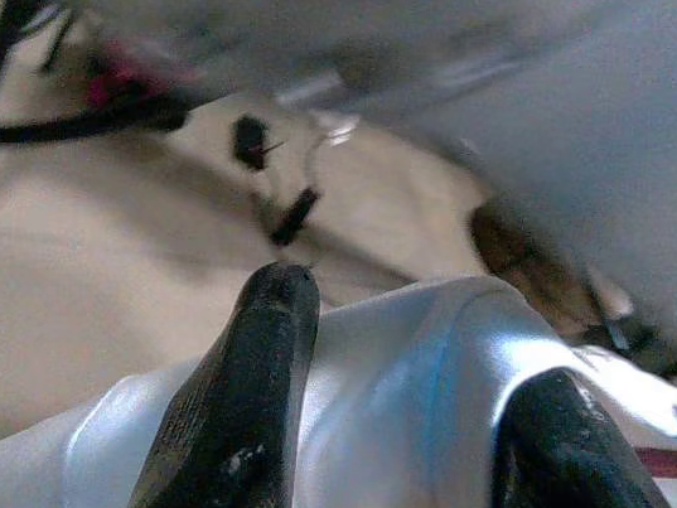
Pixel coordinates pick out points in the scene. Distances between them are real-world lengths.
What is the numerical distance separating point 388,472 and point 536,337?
0.033 meters

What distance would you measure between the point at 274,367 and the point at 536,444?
3.3 centimetres

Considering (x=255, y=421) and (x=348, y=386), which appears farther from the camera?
(x=348, y=386)

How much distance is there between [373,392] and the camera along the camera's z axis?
0.291 feet

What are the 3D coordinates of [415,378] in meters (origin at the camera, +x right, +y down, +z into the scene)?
(0.013, 0.021, 0.085)

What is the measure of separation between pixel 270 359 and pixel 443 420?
0.029 m

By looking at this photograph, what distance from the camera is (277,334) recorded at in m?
0.072

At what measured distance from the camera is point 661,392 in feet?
1.833

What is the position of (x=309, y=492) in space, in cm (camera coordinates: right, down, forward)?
(-0.5, 4.1, 8.9)

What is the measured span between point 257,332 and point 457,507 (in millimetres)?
37

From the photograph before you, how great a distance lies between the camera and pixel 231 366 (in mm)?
66

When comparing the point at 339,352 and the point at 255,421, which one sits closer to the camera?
the point at 255,421

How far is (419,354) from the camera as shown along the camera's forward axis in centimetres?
8.7

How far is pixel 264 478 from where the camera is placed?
0.188ft

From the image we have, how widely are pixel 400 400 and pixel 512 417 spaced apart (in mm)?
26

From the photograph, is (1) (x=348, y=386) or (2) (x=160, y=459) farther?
(1) (x=348, y=386)

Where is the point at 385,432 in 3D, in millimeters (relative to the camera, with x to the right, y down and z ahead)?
(8, 30, 86)

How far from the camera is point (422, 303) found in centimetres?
9.4

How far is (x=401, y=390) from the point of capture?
8.6cm

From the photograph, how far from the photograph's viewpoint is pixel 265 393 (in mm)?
63

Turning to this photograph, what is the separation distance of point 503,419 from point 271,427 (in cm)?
2.9
